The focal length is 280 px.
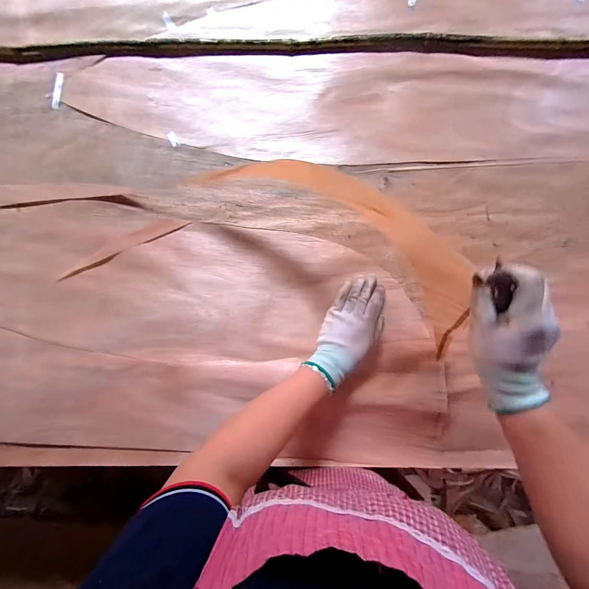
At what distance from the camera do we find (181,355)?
0.489m

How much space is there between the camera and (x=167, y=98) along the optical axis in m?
0.542

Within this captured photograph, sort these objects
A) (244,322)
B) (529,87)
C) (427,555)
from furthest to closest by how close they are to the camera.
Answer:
(529,87)
(244,322)
(427,555)

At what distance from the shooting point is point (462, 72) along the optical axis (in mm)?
513

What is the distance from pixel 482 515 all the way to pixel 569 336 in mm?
1189

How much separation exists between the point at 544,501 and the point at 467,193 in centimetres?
45.0

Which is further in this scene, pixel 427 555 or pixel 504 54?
pixel 504 54

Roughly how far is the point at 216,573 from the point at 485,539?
1109 mm

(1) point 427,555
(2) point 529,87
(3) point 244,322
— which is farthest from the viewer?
(2) point 529,87

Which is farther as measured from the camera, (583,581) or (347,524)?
(583,581)

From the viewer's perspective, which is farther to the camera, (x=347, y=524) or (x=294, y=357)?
(x=294, y=357)

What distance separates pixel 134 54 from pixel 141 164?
0.766 feet

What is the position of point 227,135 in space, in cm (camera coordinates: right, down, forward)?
(-12.7, -30.0, 52.5)

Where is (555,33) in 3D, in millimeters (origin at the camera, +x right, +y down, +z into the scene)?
(501, -501, 535)

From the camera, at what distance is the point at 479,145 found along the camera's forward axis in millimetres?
503

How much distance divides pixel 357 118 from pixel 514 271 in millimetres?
398

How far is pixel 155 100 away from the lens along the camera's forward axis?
21.40 inches

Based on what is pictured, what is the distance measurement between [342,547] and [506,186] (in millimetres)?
592

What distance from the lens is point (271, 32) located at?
540mm

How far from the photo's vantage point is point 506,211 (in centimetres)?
49.6

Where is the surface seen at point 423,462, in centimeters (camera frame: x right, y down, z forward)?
(22.0, 28.6, 47.5)

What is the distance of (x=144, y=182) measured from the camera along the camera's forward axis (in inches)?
20.70

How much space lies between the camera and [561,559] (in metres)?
0.271
